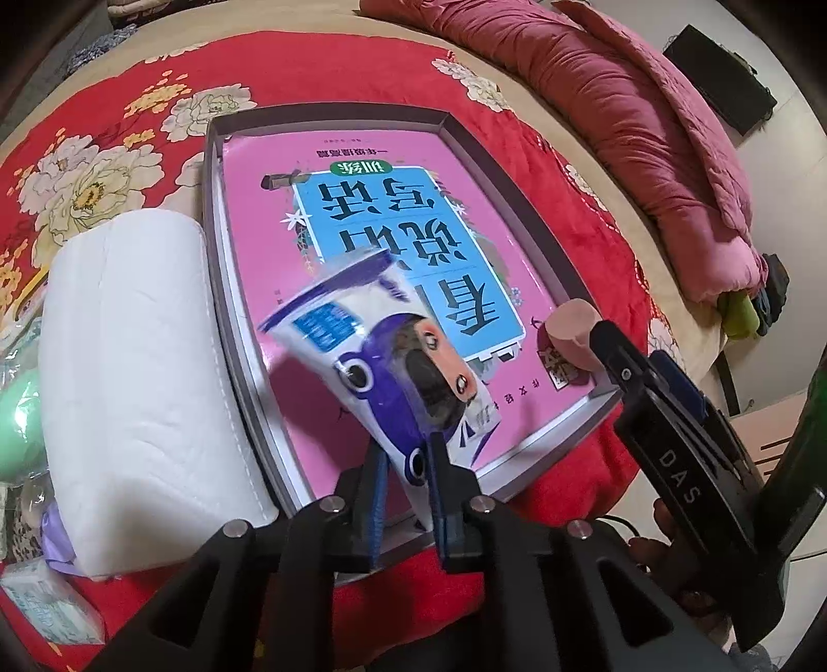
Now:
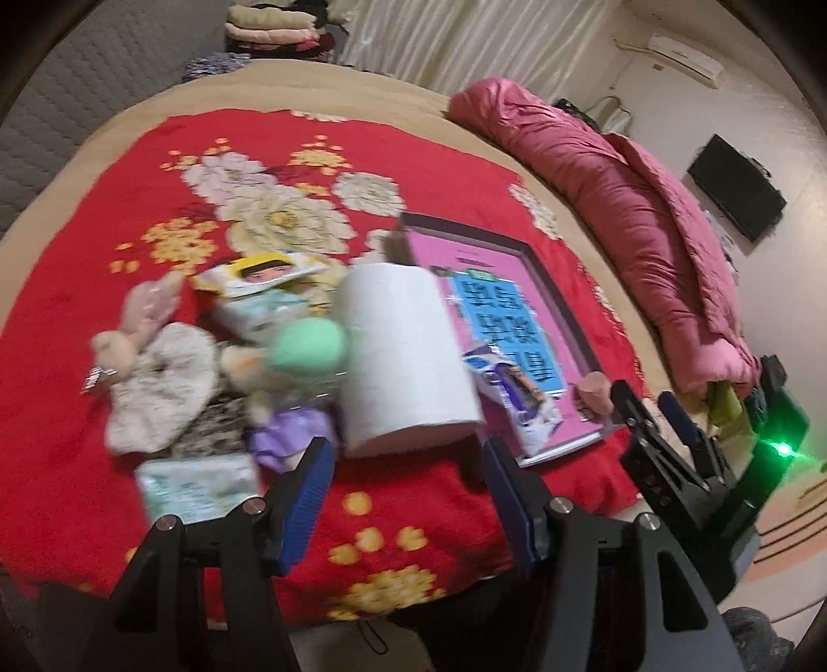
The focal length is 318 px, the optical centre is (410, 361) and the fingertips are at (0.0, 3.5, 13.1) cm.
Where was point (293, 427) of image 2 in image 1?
[52, 528]
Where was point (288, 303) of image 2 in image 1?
[26, 347]
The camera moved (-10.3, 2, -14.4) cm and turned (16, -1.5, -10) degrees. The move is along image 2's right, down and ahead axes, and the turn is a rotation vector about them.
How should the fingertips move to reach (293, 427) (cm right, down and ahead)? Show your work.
Match in image 1: (52, 528)
Lens distortion: too large to triangulate
Depth by eye ≈ 18.6 cm
Right of the camera ≈ -7.3 cm
Down from the camera ≈ 4.1 cm
Offset = (right, down, depth) − fingertips = (-7.3, 4.1, 18.6) − (0.0, 3.5, 13.1) = (-7.3, 0.6, 5.5) cm
Between the fingers? no
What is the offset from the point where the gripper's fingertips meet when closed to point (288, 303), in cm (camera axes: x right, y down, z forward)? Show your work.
Match in image 1: (26, 347)
Lens distortion: too large to triangulate
Depth by eye ≈ 21.2 cm
Right of the camera ≈ -8.7 cm
Down from the camera ≈ -4.1 cm
Offset = (right, down, depth) − fingertips = (-8.7, -4.1, 21.2) − (0.0, 3.5, 13.1) = (-8.7, -7.6, 8.1) cm
Between the fingers? no
